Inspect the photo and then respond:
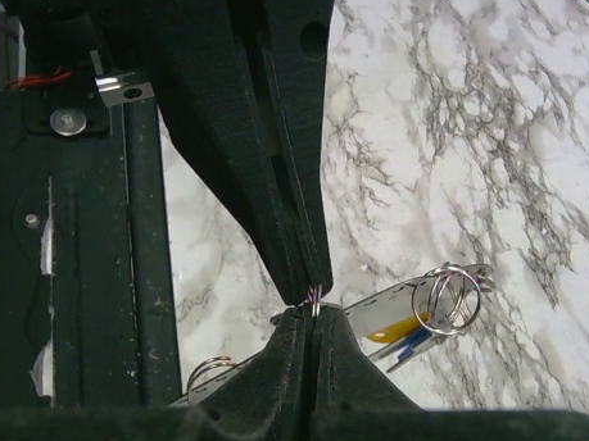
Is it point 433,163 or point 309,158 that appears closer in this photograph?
point 309,158

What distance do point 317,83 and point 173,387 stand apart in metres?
0.333

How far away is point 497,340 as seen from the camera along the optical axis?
1.547 ft

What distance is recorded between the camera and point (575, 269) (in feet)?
1.723

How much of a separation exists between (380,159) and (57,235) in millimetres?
317

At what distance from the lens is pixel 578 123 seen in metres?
0.625

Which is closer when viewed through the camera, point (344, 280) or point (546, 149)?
point (344, 280)

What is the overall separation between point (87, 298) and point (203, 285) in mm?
93

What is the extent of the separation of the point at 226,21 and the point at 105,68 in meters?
0.071

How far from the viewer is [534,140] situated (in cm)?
59.7

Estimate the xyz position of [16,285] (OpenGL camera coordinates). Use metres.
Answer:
(-0.221, -0.052, -0.417)

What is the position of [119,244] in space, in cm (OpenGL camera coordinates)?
(-15.1, -2.1, -45.2)

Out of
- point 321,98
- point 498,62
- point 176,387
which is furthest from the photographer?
point 498,62

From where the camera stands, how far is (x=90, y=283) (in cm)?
43.0

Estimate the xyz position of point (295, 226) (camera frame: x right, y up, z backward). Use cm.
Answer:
(0.1, -0.2, -15.4)

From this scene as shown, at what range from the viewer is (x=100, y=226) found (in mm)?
455

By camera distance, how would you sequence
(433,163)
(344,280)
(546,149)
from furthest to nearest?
(546,149), (433,163), (344,280)

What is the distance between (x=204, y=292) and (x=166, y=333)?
4.6 centimetres

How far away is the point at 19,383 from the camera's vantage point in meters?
0.386

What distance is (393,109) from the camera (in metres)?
0.574

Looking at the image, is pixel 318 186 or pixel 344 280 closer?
pixel 318 186

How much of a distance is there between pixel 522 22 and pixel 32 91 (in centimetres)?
61.4

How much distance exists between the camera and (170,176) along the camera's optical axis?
48.7 centimetres
